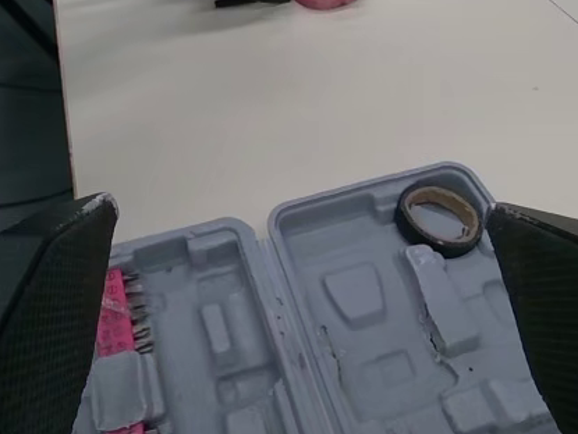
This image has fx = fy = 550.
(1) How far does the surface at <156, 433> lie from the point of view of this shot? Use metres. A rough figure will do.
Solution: Maybe 0.23 metres.
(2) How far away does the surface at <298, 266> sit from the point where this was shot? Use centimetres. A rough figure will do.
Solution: Roughly 29 centimetres.
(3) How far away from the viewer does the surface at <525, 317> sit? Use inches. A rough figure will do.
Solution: Maybe 4 inches.
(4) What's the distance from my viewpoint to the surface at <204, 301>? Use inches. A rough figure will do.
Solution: It's roughly 11 inches from the lens.
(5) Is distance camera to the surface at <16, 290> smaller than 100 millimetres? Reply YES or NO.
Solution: YES
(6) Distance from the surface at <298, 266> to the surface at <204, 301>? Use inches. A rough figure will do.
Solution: Just about 2 inches.
